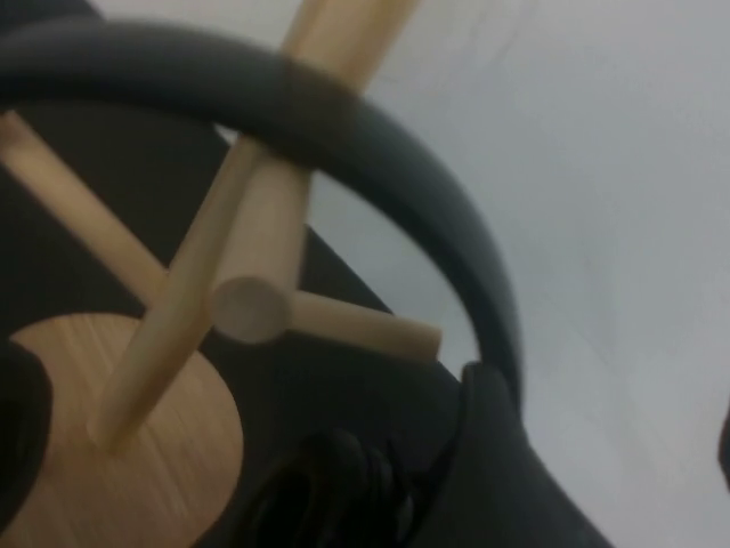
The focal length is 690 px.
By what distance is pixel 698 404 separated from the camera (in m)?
0.315

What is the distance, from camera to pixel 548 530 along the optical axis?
7.3 centimetres

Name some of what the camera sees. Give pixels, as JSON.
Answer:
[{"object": "pegs", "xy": [325, 321]}, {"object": "headband", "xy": [388, 150]}]

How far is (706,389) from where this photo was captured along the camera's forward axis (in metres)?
0.312
